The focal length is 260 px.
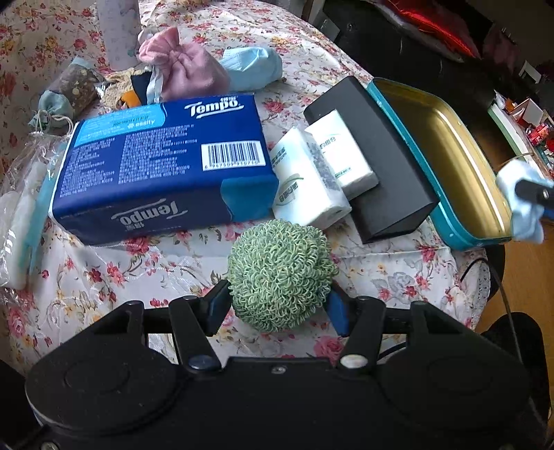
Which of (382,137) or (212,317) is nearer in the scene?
(212,317)

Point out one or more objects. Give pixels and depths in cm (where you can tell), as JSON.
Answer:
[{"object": "green looped scrubber ball", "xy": [280, 273], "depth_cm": 11.4}, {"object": "mask", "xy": [519, 204]}, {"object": "black box", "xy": [381, 156], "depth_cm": 19.9}, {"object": "patterned pouch", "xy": [69, 93]}, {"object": "pink pouch", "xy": [186, 69], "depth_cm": 17.4}, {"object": "blue Tempo tissue pack", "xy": [162, 166], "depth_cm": 14.1}]

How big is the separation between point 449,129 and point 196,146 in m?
0.462

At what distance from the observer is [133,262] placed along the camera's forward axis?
0.168m

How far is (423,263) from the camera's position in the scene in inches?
8.50

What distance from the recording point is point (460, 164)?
35.3 centimetres

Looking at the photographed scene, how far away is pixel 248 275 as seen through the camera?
0.118m

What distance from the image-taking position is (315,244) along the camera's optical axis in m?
0.123

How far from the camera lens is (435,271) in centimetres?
21.7

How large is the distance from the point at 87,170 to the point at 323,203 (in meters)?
0.157

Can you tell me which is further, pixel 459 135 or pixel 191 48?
pixel 459 135

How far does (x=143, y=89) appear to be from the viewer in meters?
0.195

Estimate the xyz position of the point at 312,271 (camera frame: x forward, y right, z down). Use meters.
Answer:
(0.116, 0.015, 0.021)

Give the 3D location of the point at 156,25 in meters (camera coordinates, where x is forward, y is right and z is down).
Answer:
(0.337, -0.233, -0.380)

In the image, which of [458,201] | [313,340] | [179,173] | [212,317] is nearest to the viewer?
[212,317]

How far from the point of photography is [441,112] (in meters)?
0.394

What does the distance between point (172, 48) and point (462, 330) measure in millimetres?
253

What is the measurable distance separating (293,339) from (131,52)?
41.5 centimetres
